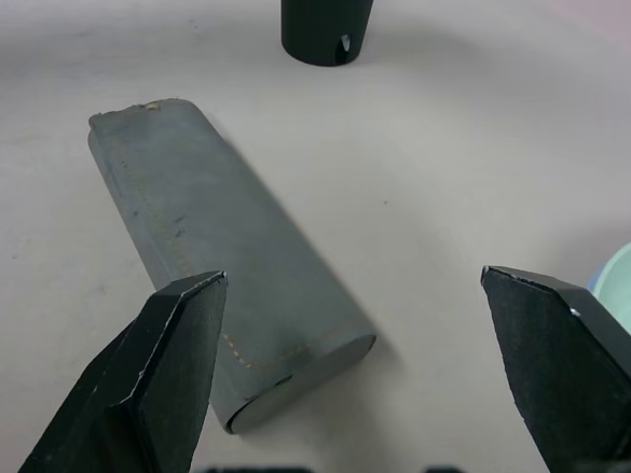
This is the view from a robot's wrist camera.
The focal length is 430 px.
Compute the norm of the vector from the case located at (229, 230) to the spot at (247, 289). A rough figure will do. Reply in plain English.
Measured in 3D, the distance from the case located at (229, 230) to the spot at (247, 289) is 1 in.

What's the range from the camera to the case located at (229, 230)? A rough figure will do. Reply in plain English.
The camera is separated from the case located at (229, 230) by 6 in.

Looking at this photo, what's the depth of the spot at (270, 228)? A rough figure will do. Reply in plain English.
The distance from the camera to the spot at (270, 228) comes out to 6 in.

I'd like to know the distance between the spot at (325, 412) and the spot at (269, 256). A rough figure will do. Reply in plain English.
Straight-line distance, the spot at (325, 412) to the spot at (269, 256): 2 in.

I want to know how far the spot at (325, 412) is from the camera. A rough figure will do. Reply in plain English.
The distance between the lens and the spot at (325, 412) is 5 in.

